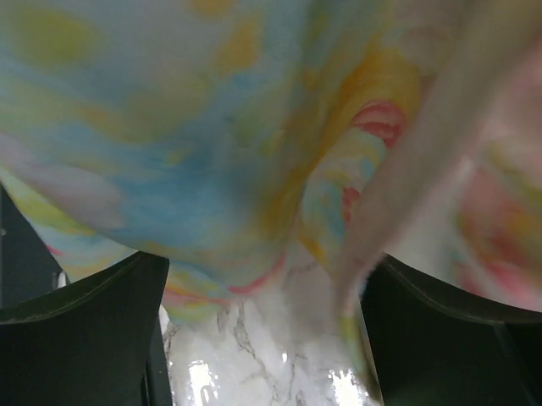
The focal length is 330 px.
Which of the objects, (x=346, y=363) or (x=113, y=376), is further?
(x=346, y=363)

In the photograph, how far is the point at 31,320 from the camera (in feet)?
0.222

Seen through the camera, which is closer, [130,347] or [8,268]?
[130,347]

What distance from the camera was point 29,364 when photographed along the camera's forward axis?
2.55 inches

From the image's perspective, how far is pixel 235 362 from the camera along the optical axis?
0.312 m

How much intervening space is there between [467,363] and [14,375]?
8.5cm

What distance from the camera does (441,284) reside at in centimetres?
9.3

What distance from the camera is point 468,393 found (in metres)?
0.066

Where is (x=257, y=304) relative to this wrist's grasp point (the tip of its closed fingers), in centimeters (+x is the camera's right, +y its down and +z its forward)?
(-0.9, 7.9, 17.9)

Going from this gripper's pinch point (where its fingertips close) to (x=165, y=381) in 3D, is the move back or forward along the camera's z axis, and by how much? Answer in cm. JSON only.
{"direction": "forward", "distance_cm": 15.8}

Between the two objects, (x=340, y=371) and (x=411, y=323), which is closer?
(x=411, y=323)

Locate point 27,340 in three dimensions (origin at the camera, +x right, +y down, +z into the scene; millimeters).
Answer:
(-48, 27, 64)

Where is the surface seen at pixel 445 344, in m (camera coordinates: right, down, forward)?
(0.036, 0.029, 0.069)

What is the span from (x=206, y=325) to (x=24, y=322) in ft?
0.900

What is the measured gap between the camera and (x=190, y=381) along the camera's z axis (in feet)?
1.004

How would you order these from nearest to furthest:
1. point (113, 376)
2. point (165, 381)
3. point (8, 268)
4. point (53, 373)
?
point (53, 373) < point (113, 376) < point (165, 381) < point (8, 268)

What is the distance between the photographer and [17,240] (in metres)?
0.346

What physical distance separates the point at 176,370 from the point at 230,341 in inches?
2.21

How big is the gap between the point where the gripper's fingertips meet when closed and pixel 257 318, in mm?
198

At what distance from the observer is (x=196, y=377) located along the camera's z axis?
0.307 m

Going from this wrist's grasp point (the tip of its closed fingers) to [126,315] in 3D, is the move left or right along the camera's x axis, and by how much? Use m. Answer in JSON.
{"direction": "left", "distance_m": 0.041}

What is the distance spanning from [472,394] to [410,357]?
23 millimetres

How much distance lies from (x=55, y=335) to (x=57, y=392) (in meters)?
0.014

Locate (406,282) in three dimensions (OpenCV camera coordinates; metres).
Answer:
(0.038, 0.022, 0.094)

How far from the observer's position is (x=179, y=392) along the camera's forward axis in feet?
0.995

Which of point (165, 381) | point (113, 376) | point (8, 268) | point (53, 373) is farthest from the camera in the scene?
point (8, 268)

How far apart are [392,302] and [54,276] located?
351 mm
